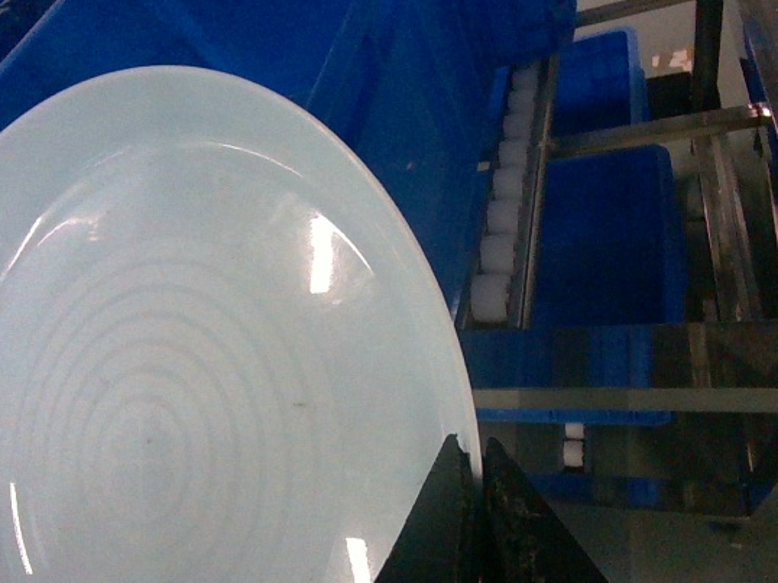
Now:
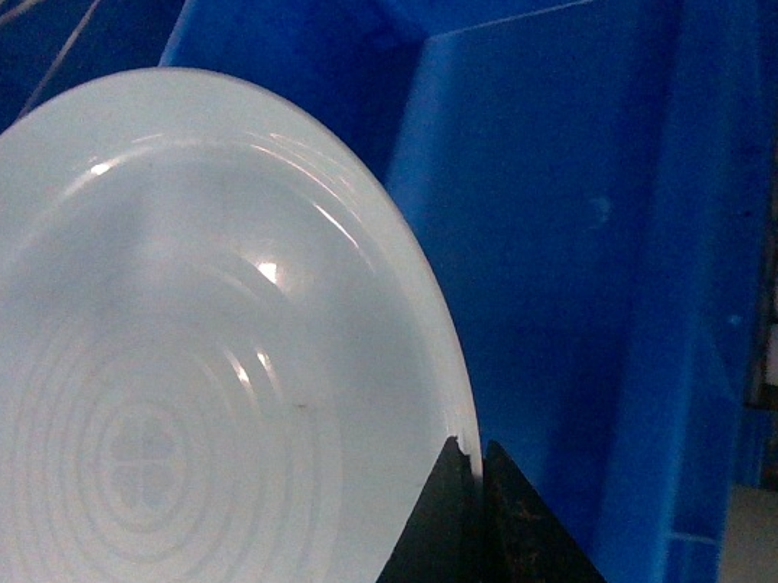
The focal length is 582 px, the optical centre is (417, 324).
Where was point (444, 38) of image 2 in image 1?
hidden
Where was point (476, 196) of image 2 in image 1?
hidden
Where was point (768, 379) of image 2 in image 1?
[469, 307]
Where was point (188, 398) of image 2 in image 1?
moved
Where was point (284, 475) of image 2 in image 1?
moved
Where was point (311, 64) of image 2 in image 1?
hidden
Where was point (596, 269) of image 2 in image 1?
hidden
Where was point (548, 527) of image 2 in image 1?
on the gripper
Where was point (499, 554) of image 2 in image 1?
on the gripper
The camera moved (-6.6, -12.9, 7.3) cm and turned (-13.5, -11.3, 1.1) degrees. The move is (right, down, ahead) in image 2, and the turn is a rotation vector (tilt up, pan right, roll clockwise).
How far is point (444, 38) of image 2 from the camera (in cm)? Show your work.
Match in image 1: hidden, so can't triangulate
Depth ~ 48.3 cm
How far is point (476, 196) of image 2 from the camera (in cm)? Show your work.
Match in image 1: hidden, so can't triangulate
Depth ~ 41.6 cm
